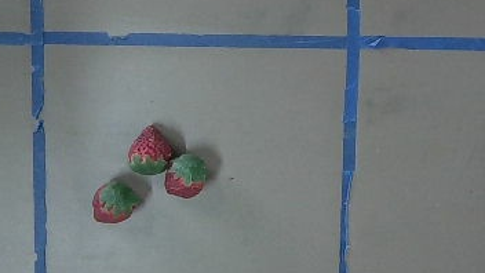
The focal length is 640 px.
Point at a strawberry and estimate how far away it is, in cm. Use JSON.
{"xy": [150, 153], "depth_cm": 47.5}
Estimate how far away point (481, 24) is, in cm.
49.6
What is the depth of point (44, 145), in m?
0.502
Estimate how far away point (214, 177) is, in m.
0.506
